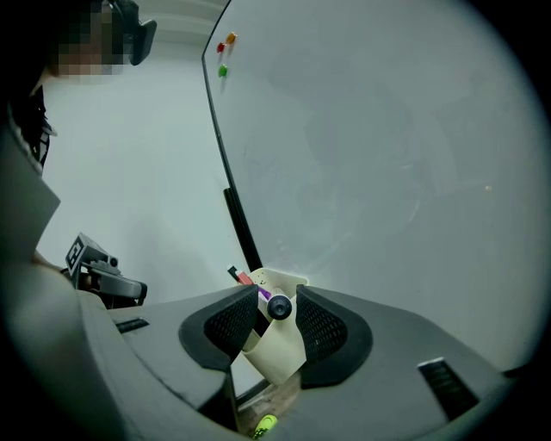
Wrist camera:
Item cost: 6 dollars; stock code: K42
Along the viewing direction, how far away is the whiteboard marker at 280,307 in inches?
3.3 inches.
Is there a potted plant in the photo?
No, there isn't one.
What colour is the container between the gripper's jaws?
The container is cream or off-white.
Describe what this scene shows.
A gripper with dark padded fingers is in front of a large whiteboard, with a light-coloured container between its fingers. A few small colourful pieces are on the board near the top, and part of a person and another device can be seen at the left.
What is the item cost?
6 dollars
